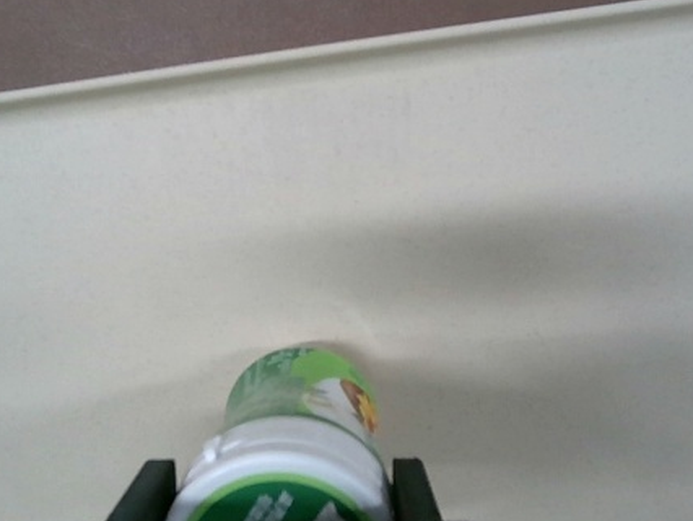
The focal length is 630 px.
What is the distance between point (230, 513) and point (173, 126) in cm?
13.0

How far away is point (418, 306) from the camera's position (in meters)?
0.22

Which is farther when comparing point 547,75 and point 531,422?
point 531,422

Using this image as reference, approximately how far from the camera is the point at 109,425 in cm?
22.8

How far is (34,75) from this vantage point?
0.21 metres

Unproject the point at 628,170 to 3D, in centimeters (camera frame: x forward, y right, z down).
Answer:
(21.1, 9.4, -3.0)

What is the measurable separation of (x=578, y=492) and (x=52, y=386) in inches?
7.75

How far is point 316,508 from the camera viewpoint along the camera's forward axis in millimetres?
133

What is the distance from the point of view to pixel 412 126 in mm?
209

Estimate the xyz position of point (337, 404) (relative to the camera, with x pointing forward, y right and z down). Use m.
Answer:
(0.175, -0.003, 0.040)

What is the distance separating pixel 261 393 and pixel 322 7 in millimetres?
124

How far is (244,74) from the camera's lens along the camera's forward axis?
8.14 inches

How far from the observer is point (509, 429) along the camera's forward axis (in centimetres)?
22.7

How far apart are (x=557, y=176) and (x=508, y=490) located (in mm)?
115

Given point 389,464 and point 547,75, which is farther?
point 389,464

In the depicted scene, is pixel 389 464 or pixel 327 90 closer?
pixel 327 90

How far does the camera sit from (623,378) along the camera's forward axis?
223mm

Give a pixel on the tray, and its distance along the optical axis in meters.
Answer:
(527,280), 0.218 meters
